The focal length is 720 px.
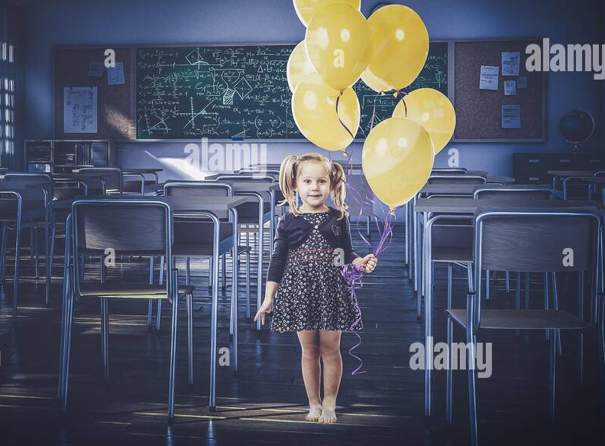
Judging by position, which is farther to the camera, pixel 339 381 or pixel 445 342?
pixel 445 342

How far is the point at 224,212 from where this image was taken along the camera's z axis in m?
2.76

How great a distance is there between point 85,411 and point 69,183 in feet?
9.78

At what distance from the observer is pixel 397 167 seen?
3.38 meters

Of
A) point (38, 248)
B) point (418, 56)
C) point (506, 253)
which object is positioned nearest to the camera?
point (506, 253)

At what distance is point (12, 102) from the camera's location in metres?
9.17

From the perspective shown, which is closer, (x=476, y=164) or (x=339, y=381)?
(x=339, y=381)

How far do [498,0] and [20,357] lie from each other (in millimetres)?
7666

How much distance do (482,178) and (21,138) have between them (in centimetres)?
683

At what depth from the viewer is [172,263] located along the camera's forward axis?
268 centimetres

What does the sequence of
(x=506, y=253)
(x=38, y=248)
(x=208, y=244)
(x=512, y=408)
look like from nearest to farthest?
1. (x=506, y=253)
2. (x=512, y=408)
3. (x=208, y=244)
4. (x=38, y=248)

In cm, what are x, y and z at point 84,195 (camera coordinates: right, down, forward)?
(-149, -19, 481)

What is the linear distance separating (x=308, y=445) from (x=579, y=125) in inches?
292

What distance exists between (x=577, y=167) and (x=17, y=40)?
715 cm

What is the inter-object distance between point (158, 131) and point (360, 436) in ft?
24.8

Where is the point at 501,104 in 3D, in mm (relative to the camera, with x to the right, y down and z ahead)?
(2429, -1464, 9153)

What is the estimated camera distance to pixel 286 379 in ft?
9.65

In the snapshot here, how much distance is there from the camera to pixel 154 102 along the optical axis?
9.32m

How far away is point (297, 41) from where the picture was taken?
8970 millimetres

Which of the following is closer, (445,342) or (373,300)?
(445,342)

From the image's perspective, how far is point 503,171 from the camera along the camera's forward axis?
30.5ft

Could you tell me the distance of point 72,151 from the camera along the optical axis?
9208 mm

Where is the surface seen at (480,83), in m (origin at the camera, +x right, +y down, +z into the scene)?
(2.17, -1.73, 9.11)
